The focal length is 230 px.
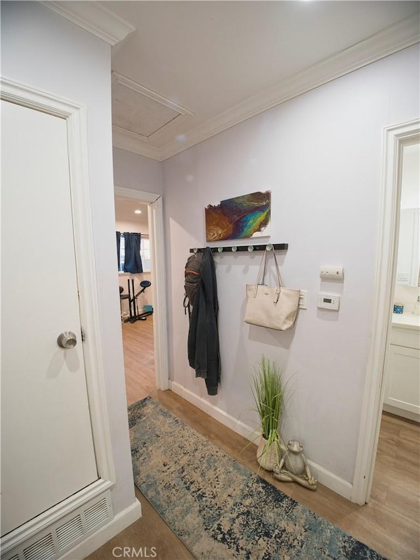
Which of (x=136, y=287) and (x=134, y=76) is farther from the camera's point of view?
(x=136, y=287)

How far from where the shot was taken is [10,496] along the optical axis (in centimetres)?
93

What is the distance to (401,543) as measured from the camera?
1.17 m

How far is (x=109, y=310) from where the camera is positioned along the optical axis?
114 centimetres

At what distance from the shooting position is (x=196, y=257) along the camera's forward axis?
6.51ft

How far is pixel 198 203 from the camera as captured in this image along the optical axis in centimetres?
205

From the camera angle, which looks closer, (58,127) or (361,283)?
(58,127)

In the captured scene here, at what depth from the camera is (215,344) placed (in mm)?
1932

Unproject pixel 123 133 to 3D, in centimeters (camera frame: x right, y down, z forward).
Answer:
(-76, -128, 199)

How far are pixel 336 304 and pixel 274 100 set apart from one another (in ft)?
4.50

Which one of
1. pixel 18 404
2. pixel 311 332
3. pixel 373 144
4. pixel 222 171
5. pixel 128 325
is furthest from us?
pixel 128 325

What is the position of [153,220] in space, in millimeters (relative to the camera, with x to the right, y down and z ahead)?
(-610, -641, 2443)

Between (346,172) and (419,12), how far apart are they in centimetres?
64

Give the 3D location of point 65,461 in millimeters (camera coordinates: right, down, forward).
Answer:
(-672, 848, 1061)

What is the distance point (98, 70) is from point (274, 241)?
1311 mm

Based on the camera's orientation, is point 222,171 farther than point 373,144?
Yes

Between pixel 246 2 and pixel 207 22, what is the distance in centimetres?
19

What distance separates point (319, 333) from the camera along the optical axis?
143 cm

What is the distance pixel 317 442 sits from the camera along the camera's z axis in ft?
4.90

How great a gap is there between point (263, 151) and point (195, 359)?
1.71 meters

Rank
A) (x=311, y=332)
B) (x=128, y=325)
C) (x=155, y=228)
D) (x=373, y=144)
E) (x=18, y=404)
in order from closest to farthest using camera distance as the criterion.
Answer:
(x=18, y=404)
(x=373, y=144)
(x=311, y=332)
(x=155, y=228)
(x=128, y=325)

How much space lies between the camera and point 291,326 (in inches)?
58.2

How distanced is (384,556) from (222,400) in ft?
4.03
